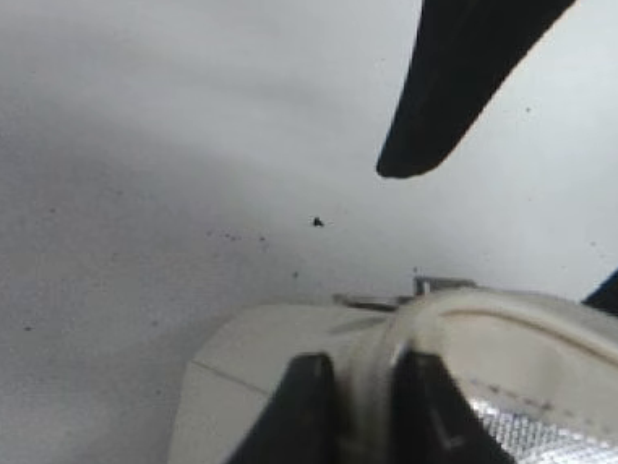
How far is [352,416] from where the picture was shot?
0.352 ft

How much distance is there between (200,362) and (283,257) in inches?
1.76

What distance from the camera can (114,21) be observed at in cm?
26.5

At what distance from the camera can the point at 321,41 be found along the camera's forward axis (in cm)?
27.8

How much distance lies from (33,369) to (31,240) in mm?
39

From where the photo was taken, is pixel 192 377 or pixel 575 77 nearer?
pixel 192 377

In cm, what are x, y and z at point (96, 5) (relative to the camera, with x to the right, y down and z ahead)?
(-7.0, -7.5, 26.4)

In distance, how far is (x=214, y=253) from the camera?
0.859ft

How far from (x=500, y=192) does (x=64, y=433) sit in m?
0.165

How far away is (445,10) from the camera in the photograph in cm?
17.6

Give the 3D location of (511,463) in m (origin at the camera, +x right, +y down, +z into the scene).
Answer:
(0.022, 0.025, 0.088)

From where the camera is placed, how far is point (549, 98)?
0.963 feet

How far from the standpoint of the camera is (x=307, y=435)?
93 millimetres

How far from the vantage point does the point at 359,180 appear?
27.5 centimetres

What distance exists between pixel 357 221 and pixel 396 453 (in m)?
0.173

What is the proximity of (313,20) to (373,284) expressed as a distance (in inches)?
3.74

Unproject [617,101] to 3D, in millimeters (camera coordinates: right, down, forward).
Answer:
(118, -50, 299)

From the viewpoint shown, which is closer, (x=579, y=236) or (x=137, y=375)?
(x=137, y=375)

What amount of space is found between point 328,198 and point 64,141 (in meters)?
0.087

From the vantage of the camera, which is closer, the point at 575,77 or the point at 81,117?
the point at 81,117

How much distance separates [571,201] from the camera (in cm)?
29.0
